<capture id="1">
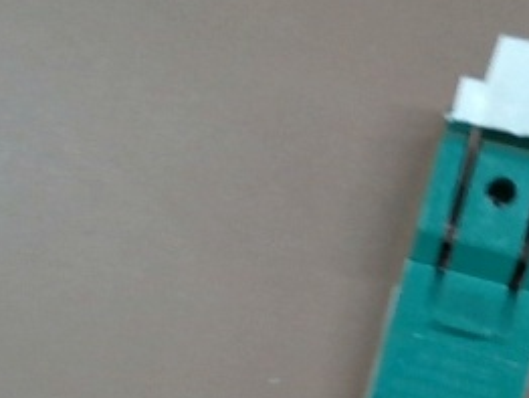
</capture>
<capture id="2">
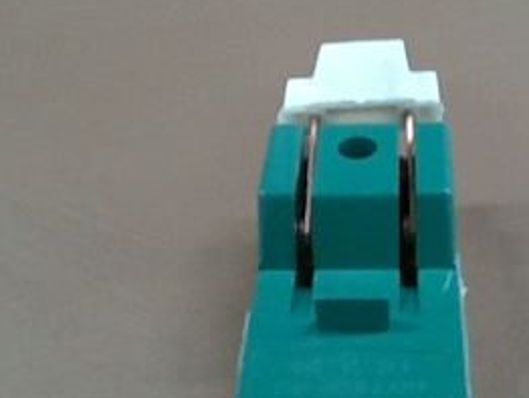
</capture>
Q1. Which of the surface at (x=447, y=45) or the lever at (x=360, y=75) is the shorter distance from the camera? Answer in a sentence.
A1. The lever at (x=360, y=75) is in front.

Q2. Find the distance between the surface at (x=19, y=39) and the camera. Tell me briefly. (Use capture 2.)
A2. 34.6 cm.

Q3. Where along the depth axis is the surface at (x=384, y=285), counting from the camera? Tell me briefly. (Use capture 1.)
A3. Close to 25.8 cm.

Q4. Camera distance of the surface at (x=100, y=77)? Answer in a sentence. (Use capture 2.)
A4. The camera is 31.1 cm from the surface at (x=100, y=77).

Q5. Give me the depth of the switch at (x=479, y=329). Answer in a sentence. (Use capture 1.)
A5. That's 21.8 cm.

